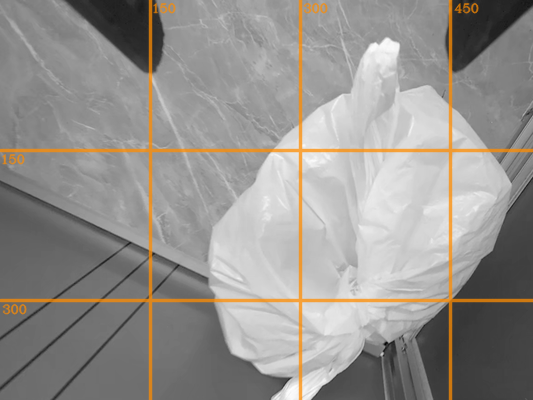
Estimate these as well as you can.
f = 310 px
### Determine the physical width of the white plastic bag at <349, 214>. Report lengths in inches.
10.4 in.

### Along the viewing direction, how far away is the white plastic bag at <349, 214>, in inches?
9.8 in.

